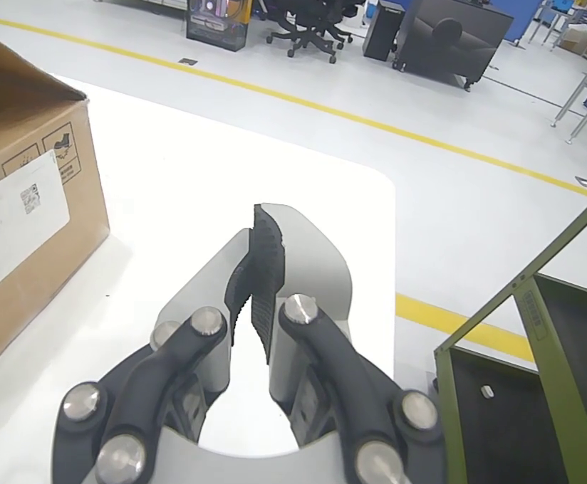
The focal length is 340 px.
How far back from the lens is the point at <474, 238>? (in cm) around 179.7 centimetres
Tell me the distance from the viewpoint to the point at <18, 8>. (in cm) around 248.9 centimetres
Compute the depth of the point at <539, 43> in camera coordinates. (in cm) around 606.3 centimetres
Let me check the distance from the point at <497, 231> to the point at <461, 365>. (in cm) around 109.4 centimetres
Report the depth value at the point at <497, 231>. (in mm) around 1884 millimetres
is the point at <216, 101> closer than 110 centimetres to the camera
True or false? false
